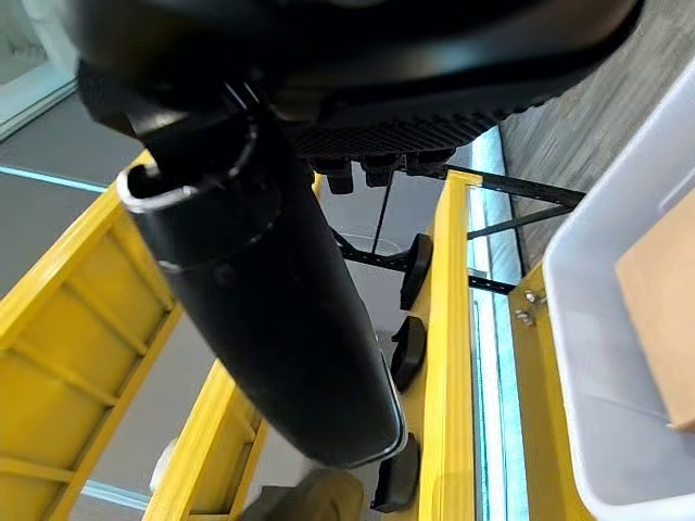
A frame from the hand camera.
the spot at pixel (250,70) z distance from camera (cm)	4.5
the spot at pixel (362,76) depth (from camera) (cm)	4.5
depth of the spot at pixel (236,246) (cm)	5.3
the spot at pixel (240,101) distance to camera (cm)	4.7
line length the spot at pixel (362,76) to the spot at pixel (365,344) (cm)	5.0
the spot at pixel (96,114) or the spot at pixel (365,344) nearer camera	spot at pixel (96,114)
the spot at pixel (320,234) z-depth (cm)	6.3
